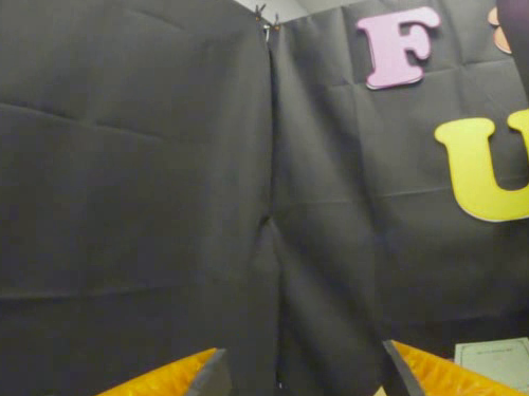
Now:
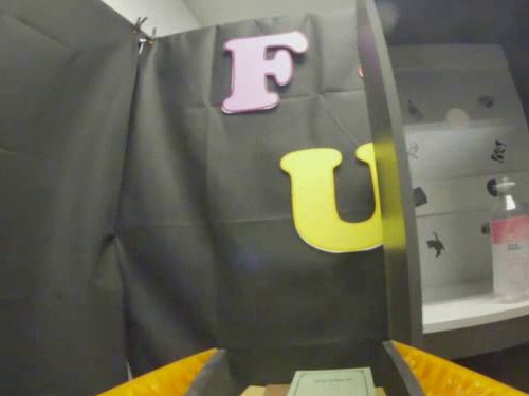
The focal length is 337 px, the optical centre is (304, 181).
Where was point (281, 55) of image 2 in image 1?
[416, 30]
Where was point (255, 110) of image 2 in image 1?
[401, 84]
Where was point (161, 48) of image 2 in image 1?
[289, 32]
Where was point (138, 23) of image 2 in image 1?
[258, 11]
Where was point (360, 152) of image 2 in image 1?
[512, 120]
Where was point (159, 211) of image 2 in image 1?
[315, 190]
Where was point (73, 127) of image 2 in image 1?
[218, 112]
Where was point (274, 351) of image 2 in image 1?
[434, 325]
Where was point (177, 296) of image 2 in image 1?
[335, 273]
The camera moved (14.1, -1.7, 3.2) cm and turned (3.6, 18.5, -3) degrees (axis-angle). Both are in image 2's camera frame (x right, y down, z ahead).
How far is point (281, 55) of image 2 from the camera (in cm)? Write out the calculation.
Match in image 1: (416, 30)
Lens distortion: too large to triangulate
Depth ≈ 107.9 cm
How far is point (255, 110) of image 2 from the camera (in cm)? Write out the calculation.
Match in image 1: (401, 84)
Lens distortion: too large to triangulate
Depth ≈ 103.9 cm
